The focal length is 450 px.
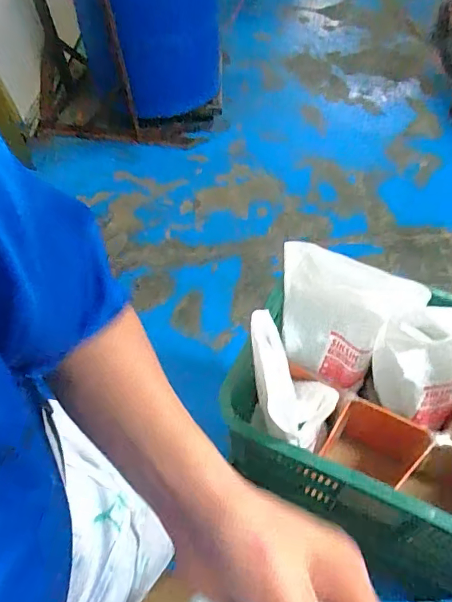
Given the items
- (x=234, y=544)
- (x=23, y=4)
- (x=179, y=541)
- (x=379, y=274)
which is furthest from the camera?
(x=23, y=4)

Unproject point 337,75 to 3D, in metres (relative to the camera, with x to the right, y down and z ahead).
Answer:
(0.515, -1.047, 2.096)

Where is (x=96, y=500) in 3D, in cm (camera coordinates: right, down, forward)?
(-13.0, 20.2, 45.7)

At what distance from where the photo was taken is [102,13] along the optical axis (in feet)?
5.390

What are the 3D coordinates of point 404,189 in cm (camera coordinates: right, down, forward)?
(70.8, -44.3, 179.4)

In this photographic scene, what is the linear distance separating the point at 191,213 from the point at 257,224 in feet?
0.881

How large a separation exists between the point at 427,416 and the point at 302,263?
0.337 metres

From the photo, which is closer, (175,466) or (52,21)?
(175,466)

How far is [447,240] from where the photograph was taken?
5.159 feet

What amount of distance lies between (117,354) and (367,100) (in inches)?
86.32

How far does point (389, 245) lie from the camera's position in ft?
5.168

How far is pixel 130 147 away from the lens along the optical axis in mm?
2011

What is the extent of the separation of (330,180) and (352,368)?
1253 mm

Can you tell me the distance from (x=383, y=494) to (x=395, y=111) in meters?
1.939

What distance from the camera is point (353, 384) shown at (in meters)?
0.808

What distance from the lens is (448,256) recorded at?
1.548m

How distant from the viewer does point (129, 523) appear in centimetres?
47.9

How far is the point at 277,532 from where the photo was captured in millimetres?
221

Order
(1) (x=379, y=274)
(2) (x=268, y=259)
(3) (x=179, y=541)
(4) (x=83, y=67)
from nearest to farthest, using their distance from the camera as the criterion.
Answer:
(3) (x=179, y=541) → (1) (x=379, y=274) → (2) (x=268, y=259) → (4) (x=83, y=67)

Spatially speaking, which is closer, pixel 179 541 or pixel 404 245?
pixel 179 541

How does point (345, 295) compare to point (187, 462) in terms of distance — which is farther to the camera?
point (345, 295)

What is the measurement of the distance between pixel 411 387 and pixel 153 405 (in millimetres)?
561

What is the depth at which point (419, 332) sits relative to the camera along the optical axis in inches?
24.80
